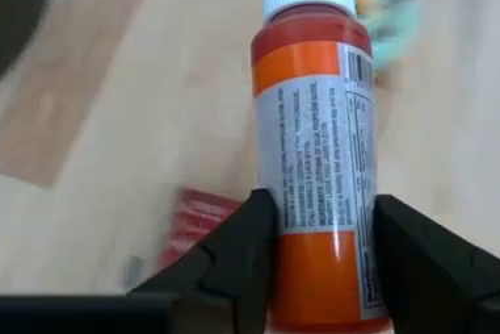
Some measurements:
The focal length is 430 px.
[INFO] gripper line-up move for the bottle (mm): 4 left, then 18 up
[INFO] the bottle depth (from camera) (mm): 100
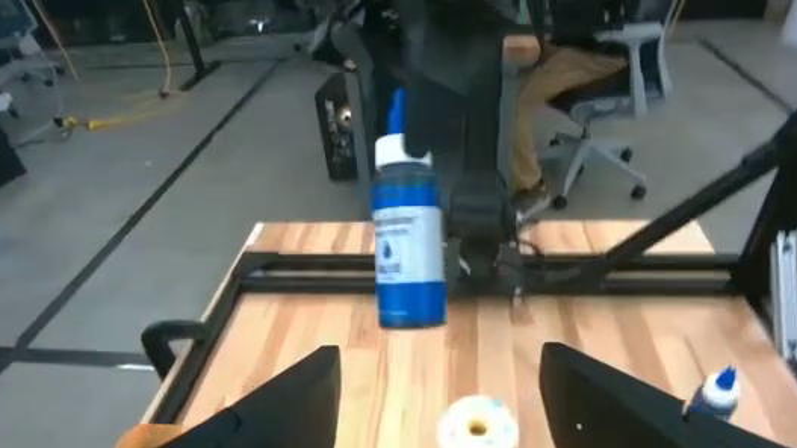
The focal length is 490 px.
[INFO] the bottle depth (from camera) (mm): 235
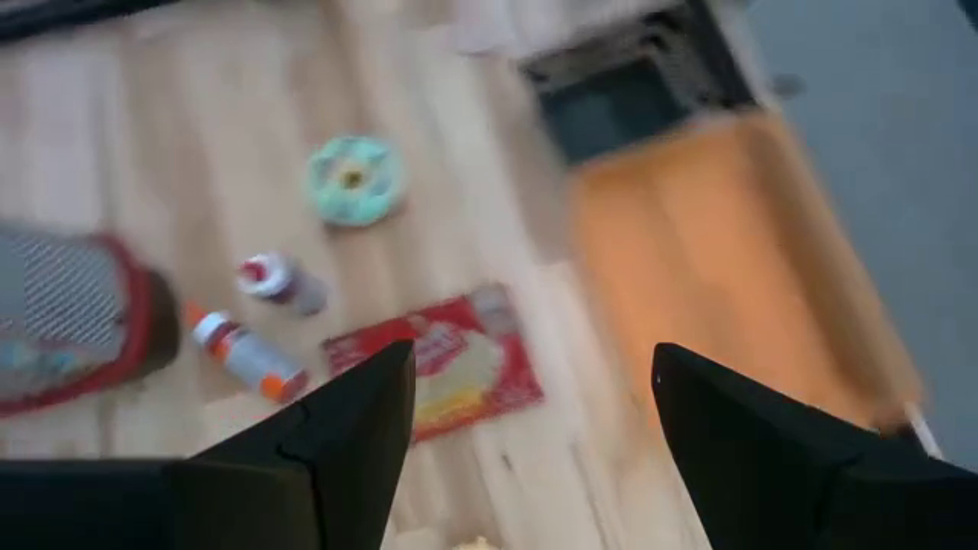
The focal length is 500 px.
[INFO] the red packet depth (from camera) (mm): 412
